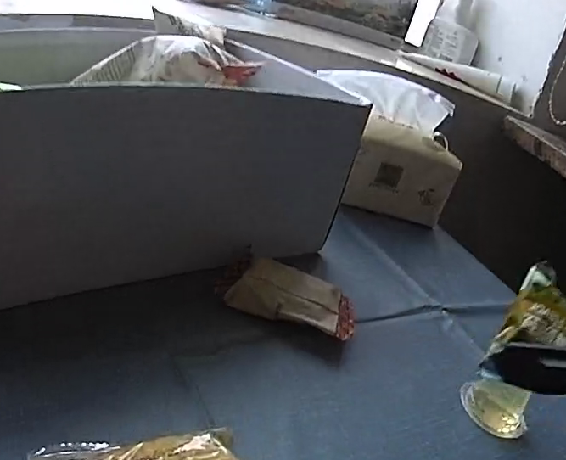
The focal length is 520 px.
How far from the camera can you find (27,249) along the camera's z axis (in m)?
0.24

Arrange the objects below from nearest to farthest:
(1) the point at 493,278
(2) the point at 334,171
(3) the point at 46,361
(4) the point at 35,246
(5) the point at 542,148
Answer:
1. (3) the point at 46,361
2. (4) the point at 35,246
3. (2) the point at 334,171
4. (1) the point at 493,278
5. (5) the point at 542,148

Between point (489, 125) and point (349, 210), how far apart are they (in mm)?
385

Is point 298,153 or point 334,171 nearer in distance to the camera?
point 298,153

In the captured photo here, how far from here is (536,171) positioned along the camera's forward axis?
843 mm

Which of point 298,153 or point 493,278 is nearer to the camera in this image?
point 298,153

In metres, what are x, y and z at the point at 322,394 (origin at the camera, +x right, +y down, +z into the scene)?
(0.021, 0.083, 0.258)

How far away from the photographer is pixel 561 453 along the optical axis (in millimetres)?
275

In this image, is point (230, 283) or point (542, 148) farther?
point (542, 148)

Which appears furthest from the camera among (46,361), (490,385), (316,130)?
(316,130)

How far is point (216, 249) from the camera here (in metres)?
0.33

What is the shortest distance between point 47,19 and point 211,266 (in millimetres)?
285

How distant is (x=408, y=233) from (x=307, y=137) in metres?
0.20

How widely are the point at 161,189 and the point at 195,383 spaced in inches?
4.17

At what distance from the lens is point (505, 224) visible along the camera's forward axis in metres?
0.88

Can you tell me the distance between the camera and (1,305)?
0.24m

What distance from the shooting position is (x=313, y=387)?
262mm

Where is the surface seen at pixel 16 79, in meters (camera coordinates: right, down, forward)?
(-0.204, -0.135, 0.372)

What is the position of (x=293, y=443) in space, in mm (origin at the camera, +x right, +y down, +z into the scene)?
(6, 96, 224)

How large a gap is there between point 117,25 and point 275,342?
0.34 metres

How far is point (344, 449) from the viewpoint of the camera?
0.23 m

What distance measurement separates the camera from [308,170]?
0.34 m

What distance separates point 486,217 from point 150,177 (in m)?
0.71
